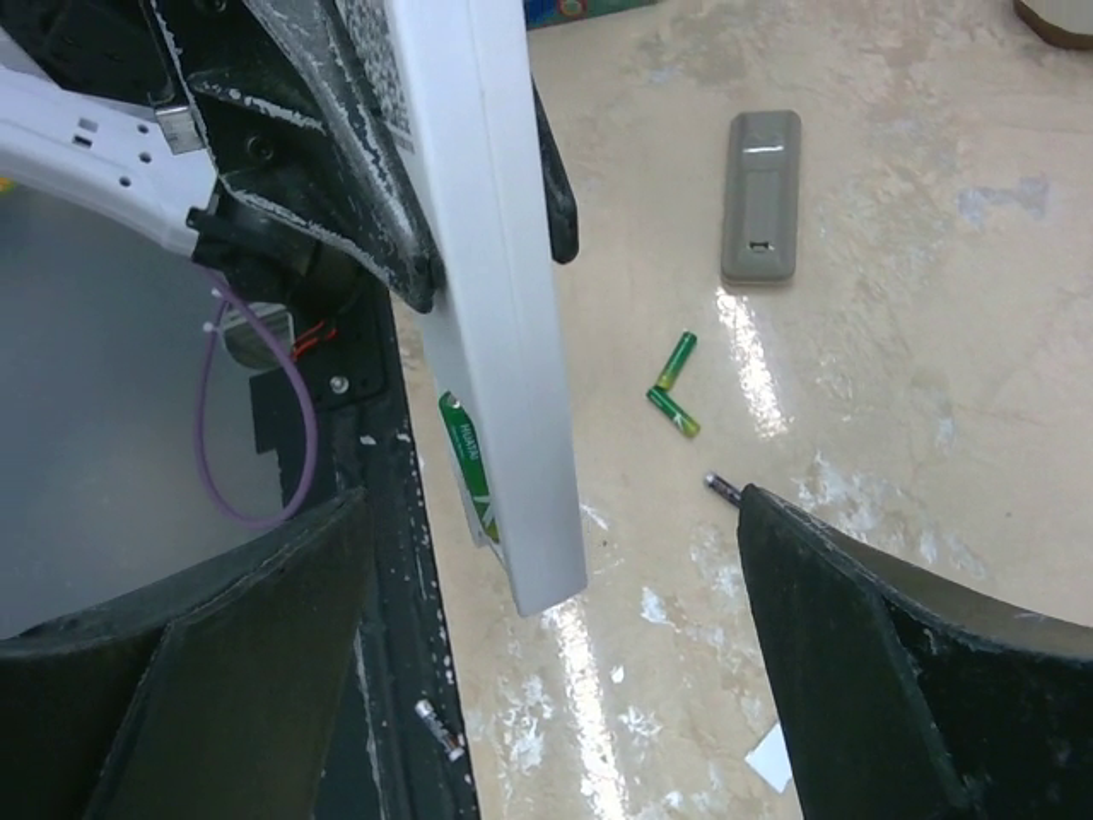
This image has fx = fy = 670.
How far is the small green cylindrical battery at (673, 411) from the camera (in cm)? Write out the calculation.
Actual size ≈ 4.3 cm
Edges: (651, 389), (695, 433)
Size in the image = √((695 − 651)² + (433 − 389)²) = 62 px
Depth = focal length × actual size ÷ size in the image = 670 × 4.3 ÷ 62 = 46.5 cm
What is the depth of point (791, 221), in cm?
45.5
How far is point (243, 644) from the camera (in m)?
0.09
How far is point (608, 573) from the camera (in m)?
0.44
